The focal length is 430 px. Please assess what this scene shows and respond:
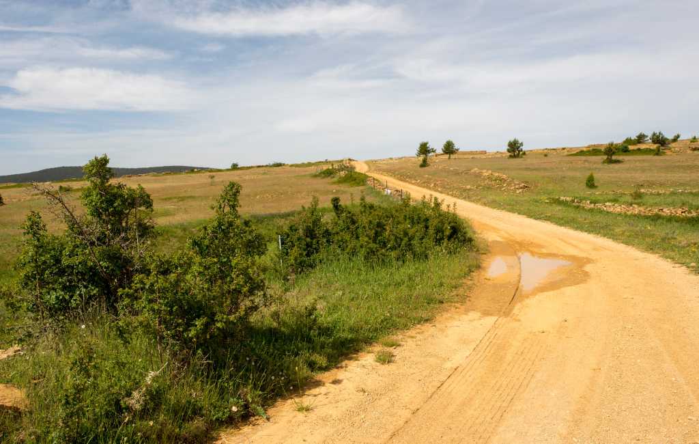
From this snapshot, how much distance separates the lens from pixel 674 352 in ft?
18.7

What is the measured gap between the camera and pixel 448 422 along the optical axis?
14.2ft

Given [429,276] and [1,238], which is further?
[1,238]

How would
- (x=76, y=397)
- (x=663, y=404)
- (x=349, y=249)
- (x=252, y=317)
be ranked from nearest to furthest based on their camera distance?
(x=76, y=397) < (x=663, y=404) < (x=252, y=317) < (x=349, y=249)

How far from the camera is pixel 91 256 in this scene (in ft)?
19.6

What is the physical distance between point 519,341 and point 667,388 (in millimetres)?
1856

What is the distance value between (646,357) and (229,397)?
523 cm

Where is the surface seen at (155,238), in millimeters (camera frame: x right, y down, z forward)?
(-3356, 277, 7422)

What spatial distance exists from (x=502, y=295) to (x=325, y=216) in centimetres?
1455

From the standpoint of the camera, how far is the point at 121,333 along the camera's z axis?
15.6ft

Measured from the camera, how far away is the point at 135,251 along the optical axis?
6594 millimetres

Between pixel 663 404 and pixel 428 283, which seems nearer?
pixel 663 404

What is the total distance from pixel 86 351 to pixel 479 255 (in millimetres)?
10279

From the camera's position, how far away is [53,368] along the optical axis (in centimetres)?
461

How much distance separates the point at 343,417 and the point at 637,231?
47.1 ft

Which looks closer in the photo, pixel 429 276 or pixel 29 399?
pixel 29 399

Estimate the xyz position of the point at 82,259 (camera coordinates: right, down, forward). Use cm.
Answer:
(-369, 51, 593)

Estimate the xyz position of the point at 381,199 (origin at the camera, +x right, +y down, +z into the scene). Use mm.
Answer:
(2117, -1525, 28641)

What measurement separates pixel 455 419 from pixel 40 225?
256 inches

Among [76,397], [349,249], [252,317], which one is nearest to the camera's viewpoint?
[76,397]

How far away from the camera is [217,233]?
6254mm

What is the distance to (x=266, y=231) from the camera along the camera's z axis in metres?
17.5

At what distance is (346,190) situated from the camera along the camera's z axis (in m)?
41.1
